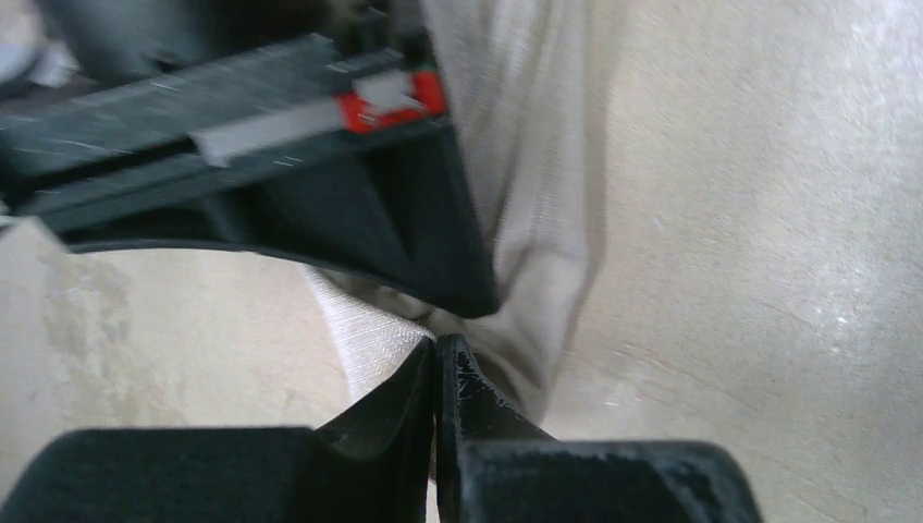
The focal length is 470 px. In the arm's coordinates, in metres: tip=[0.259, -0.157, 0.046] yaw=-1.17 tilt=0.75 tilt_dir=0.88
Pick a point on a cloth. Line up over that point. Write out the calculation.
Cloth: at (511, 44)
Spot straight below the gripper: (484, 315)
Error right in the picture ~ 0.009 m
Error up in the picture ~ 0.096 m
Picture right, in the arm's axes = (cos(yaw), sin(yaw)) = (cos(-1.17), sin(-1.17)) = (0.390, -0.921)
Picture up, in the arm's axes = (-sin(yaw), cos(yaw)) = (0.921, 0.390)
Move = error right * picture right + error up * picture up = 0.009 * (0.390, -0.921) + 0.096 * (0.921, 0.390) = (0.092, 0.029) m
Target = tip + move = (0.259, -0.157) + (0.092, 0.029) = (0.351, -0.128) m
Distance to move = sqrt(0.092**2 + 0.029**2) = 0.096 m
Lined up before the move (within 0.02 m)? 0.096 >= 0.02, so no
